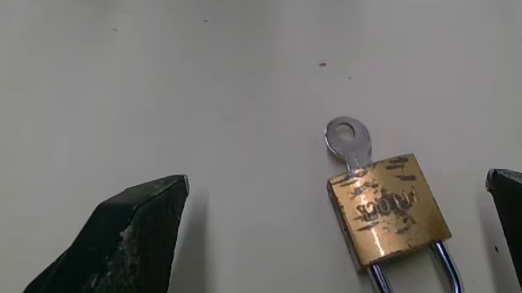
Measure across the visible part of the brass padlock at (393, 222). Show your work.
True size ≈ 2.3 cm
Opposite edges: (346, 240), (438, 206)
Size in pixels = sqrt((438 - 346)^2 + (240 - 206)^2) = 98 px
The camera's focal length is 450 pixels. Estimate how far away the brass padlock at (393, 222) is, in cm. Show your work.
Depth = focal length * true size / size in pixels = 450 * 2.3 / 98 = 10.6 cm
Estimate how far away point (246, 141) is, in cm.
12.1
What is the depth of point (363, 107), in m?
0.128
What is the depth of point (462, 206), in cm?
11.3
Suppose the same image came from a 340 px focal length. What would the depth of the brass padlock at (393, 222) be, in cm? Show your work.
Depth = focal length * true size / size in pixels = 340 * 2.3 / 98 = 8.0 cm
